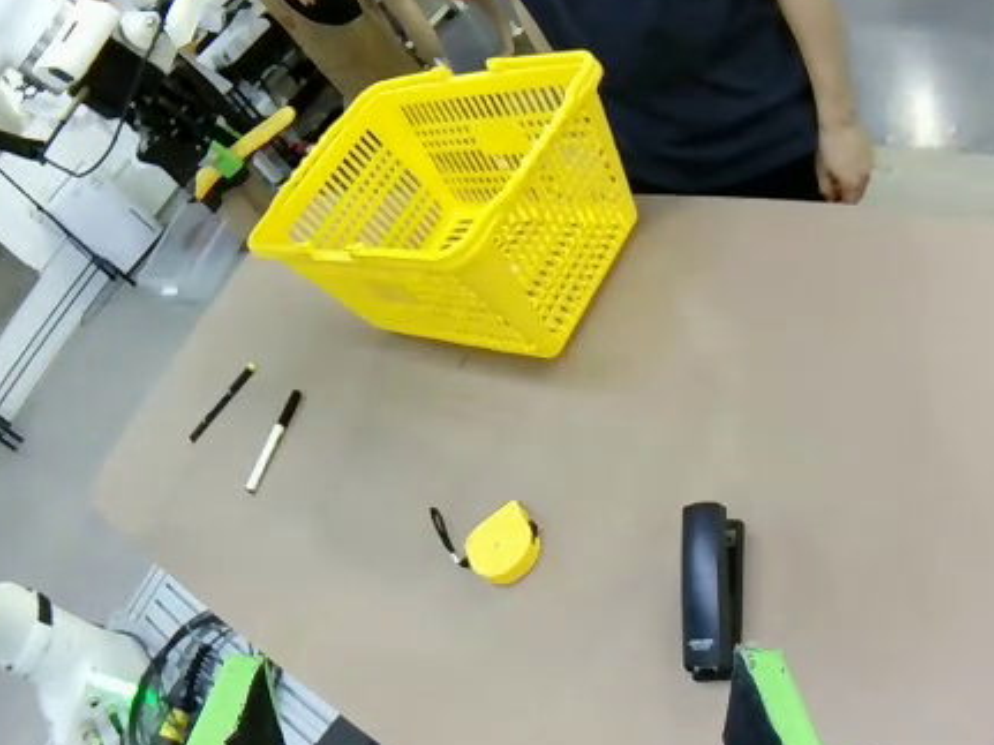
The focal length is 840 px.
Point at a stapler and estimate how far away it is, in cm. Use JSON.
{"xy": [706, 584], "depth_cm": 52.7}
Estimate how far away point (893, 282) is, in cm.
62.9
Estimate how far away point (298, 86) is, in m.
3.12
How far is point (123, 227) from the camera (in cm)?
401.8
